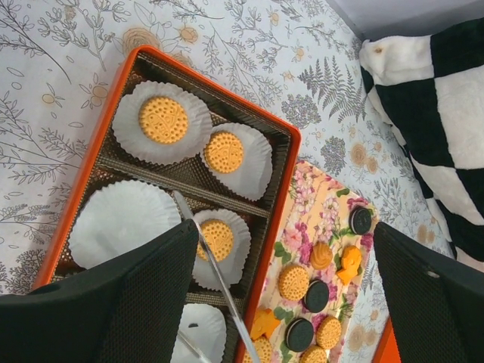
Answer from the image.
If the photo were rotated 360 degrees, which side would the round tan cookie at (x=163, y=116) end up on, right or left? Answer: left
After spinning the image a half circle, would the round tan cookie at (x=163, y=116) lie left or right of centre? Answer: right
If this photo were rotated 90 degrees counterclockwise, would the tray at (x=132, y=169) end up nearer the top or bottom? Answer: bottom
